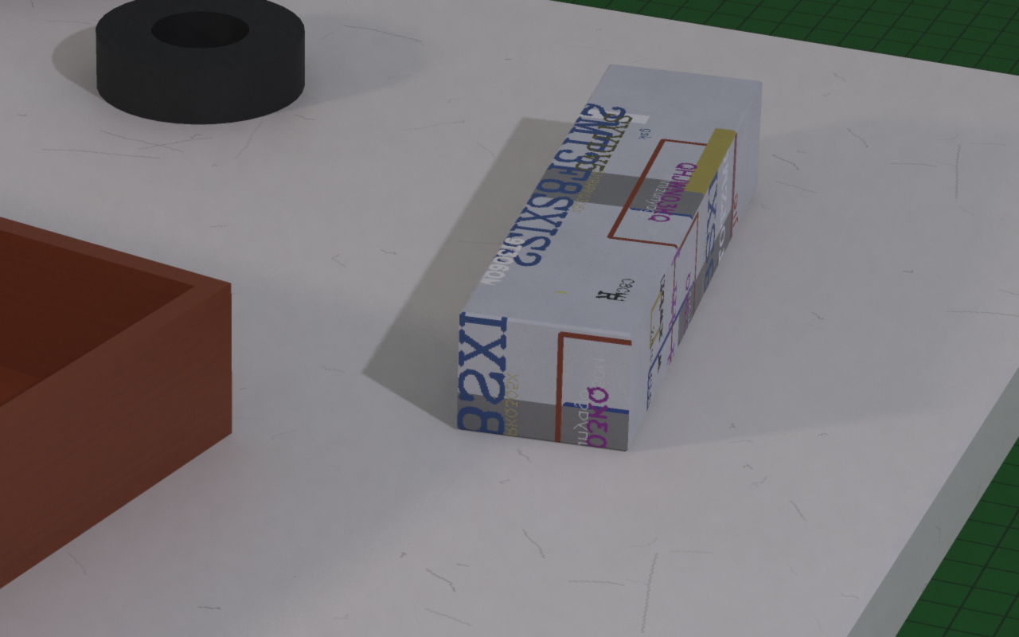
What depth does the camera see the box at (609, 259) at? (in metres)
1.25 m.

Is pixel (446, 69) farther from the camera than pixel (420, 432), or is it the other way around?
Pixel (446, 69).

From the camera, how far is pixel (614, 146)? (in metres)
1.32 m.

Estimate the distance from the camera to pixel (563, 226). (in metres)
1.27 m.

Would you say pixel (669, 339) lies more than 3 m from where the camera is?
No.

how far between the box at (609, 259) and pixel (579, 289)
(in metres)
0.02 m.

Identify whichever of pixel (634, 6) and pixel (579, 289) lies farther from the camera.
Pixel (634, 6).

